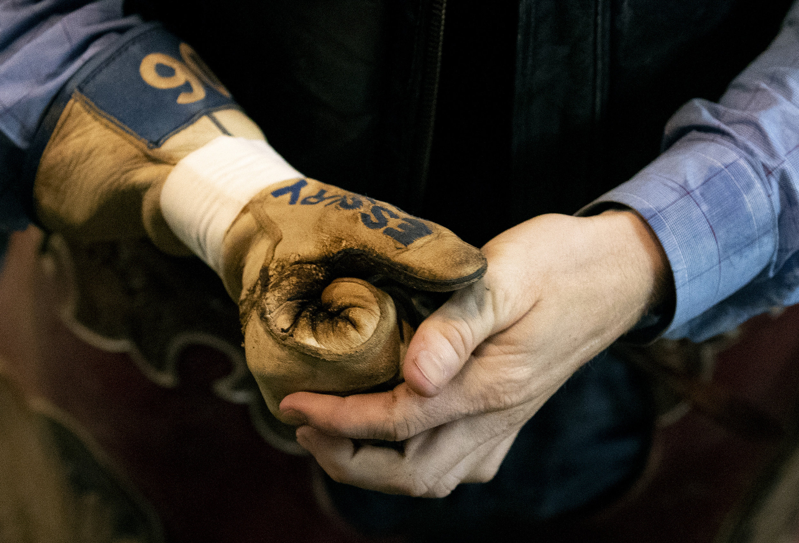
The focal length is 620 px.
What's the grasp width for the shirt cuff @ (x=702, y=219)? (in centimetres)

Just about 7.5 cm.

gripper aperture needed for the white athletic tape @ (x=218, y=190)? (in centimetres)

Just about 3.7 cm.

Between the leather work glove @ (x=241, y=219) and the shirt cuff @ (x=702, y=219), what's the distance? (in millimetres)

My estimate is 213 mm.

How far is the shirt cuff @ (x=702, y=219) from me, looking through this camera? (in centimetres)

I'd estimate 28.9 cm.

